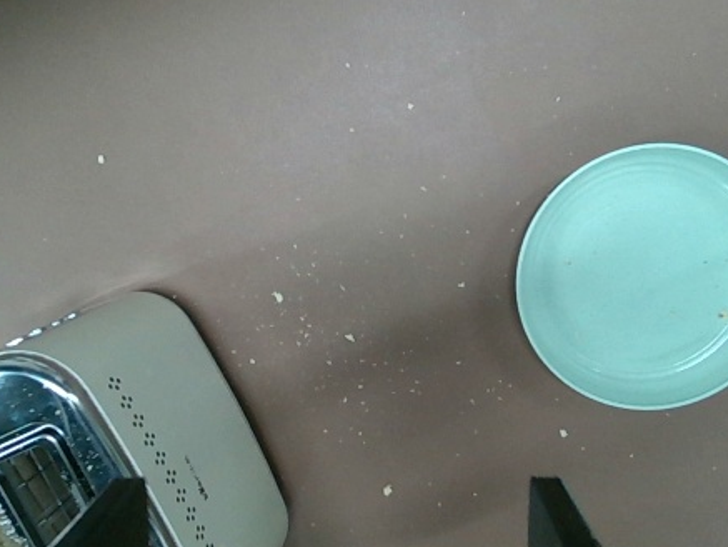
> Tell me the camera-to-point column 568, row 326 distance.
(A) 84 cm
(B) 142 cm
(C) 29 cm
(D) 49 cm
(D)
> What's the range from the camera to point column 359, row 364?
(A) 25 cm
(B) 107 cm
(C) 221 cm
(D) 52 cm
(D)
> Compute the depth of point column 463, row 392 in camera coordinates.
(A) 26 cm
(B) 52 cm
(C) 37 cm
(B)
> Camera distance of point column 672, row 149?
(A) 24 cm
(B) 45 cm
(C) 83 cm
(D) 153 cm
(B)
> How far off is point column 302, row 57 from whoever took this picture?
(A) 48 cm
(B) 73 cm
(A)
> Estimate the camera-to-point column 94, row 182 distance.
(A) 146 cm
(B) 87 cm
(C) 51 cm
(C)
